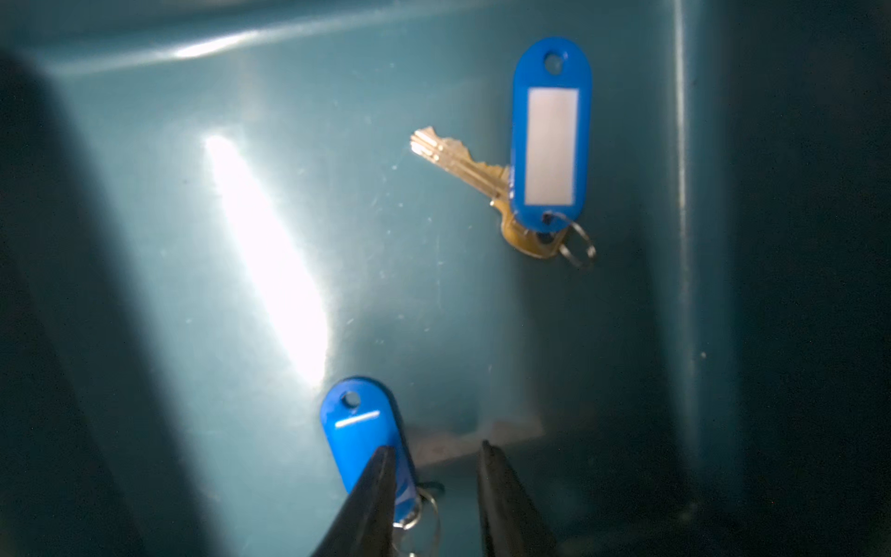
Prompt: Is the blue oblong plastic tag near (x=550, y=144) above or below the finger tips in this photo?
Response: above

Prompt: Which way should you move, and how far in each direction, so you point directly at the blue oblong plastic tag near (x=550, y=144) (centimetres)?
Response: right: 3.1 cm; up: 8.1 cm

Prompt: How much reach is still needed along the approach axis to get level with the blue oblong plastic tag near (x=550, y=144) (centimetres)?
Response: 3.2 cm

